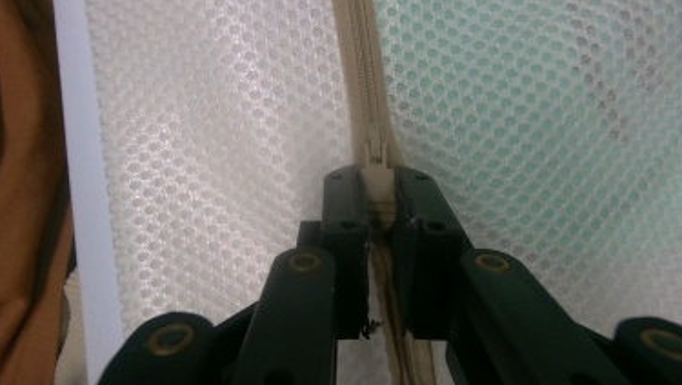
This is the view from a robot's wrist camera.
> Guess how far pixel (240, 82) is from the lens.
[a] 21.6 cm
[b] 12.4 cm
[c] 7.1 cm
b
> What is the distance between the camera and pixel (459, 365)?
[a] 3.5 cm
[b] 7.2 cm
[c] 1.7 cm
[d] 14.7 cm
b
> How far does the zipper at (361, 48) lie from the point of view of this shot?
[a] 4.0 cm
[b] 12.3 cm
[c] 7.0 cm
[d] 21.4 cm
b
